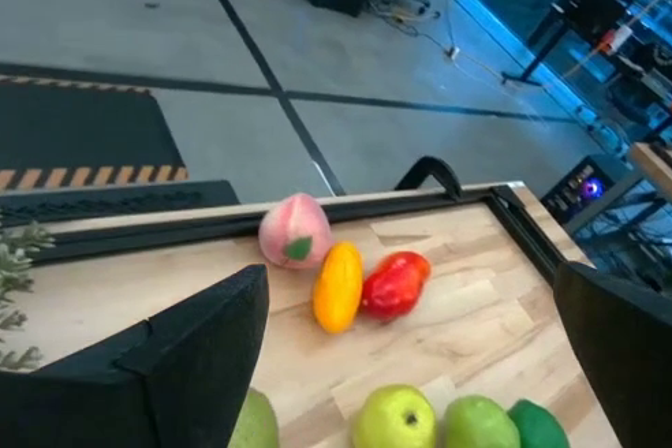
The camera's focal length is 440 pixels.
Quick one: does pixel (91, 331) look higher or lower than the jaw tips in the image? lower
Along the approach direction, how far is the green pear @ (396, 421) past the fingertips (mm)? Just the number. 192
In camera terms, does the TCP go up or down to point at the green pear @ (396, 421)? down
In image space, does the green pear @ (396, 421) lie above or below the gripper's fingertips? below
